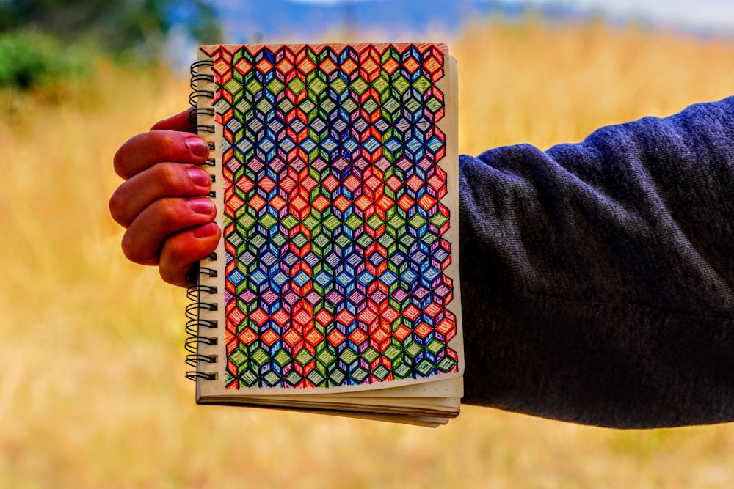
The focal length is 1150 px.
width across the spiral binding at (197,268) (mm):
14
width of the spiral notebook at (330,231) in scene (mm):
132
measured depth of the spiral notebook at (330,231) (mm):
649
the spiral notebook at (330,231) real-world length (mm):
206
